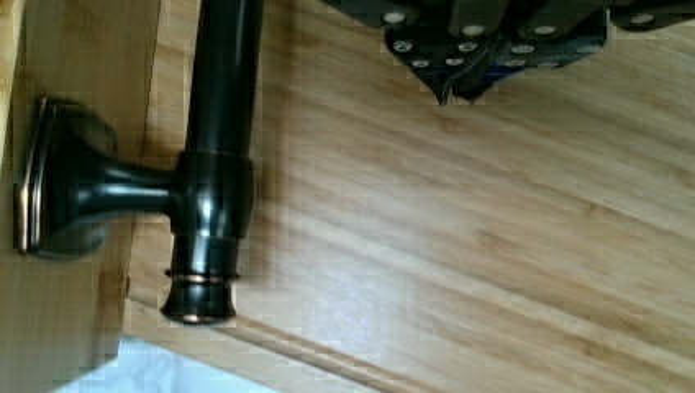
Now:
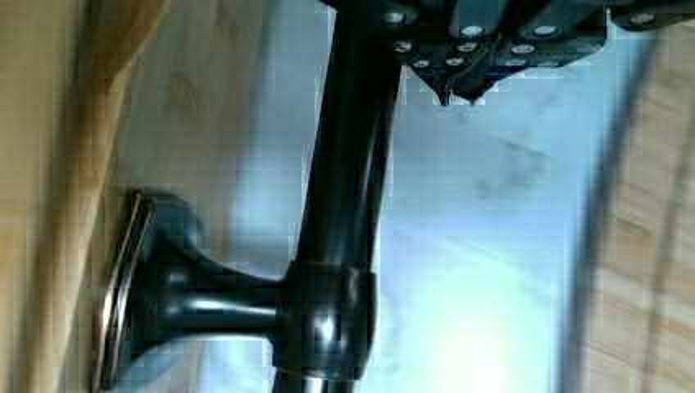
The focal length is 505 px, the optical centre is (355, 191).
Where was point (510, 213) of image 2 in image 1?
out of view
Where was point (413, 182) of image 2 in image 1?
out of view
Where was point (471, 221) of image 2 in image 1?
out of view
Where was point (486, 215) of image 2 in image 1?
out of view
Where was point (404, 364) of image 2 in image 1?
out of view
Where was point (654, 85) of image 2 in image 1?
out of view
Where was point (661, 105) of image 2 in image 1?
out of view
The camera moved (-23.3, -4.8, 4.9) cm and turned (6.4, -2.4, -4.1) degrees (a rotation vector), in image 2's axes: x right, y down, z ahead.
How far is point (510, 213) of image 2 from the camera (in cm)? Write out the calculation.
Same point in image 1: out of view, so can't triangulate
Depth ≈ 20.9 cm
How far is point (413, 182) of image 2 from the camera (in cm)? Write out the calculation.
Same point in image 1: out of view, so can't triangulate
Depth ≈ 21.3 cm
